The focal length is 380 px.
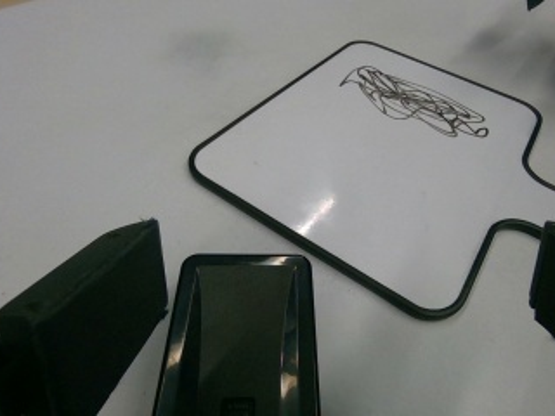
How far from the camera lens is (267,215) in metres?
0.191

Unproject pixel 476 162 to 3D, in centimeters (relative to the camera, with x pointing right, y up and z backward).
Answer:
(12.4, 2.9, -22.3)

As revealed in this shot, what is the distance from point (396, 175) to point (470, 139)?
6.8 cm

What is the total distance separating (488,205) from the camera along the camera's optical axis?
0.656 feet

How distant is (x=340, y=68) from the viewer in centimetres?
28.9

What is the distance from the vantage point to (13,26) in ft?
1.045

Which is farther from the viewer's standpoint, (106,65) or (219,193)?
(106,65)

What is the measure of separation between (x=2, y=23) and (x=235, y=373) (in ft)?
1.152

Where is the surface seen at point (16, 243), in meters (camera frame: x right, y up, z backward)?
(-0.121, -0.017, -0.187)

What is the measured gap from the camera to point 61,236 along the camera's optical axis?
0.189 meters

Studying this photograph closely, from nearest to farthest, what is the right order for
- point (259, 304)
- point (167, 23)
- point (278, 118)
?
point (259, 304) → point (278, 118) → point (167, 23)

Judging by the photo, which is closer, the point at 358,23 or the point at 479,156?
the point at 479,156

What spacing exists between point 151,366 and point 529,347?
0.516 feet

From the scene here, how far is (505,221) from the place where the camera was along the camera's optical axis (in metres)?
0.191

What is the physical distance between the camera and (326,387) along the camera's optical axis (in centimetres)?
14.4

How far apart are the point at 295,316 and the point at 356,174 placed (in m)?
0.109

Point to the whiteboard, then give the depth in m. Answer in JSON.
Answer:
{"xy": [363, 174], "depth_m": 0.214}

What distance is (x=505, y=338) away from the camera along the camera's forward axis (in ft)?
0.507
